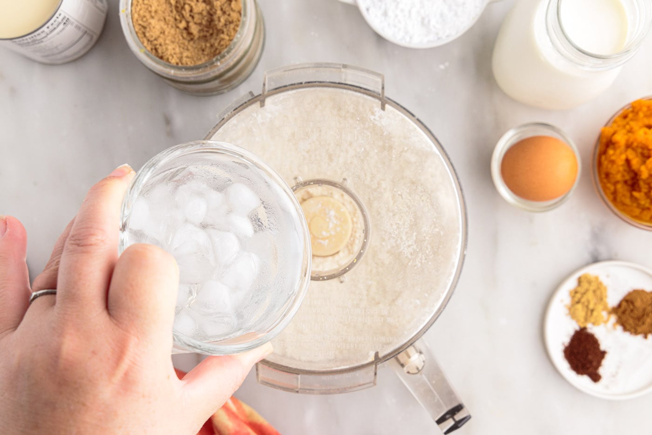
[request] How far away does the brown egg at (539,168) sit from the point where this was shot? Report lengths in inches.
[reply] 18.6
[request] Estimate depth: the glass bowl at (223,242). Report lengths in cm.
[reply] 35.6
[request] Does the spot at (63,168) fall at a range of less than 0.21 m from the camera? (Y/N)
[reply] N
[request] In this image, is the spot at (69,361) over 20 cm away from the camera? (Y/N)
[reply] Y
